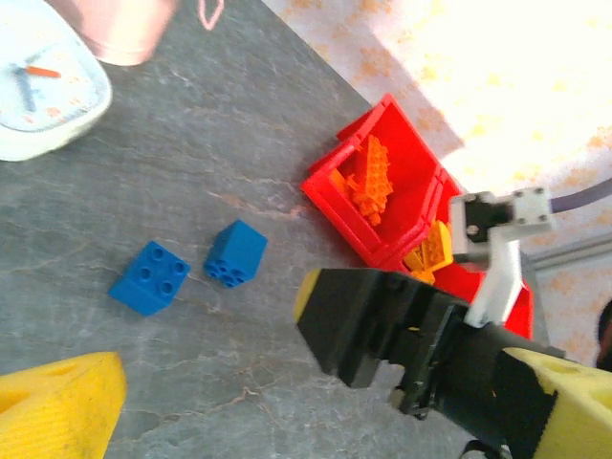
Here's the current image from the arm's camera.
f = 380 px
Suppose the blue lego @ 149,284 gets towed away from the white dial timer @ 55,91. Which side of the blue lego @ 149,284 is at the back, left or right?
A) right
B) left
B)
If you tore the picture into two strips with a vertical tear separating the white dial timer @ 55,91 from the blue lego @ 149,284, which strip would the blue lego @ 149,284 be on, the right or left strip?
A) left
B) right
B)
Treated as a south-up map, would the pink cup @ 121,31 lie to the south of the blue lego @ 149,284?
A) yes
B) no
A)
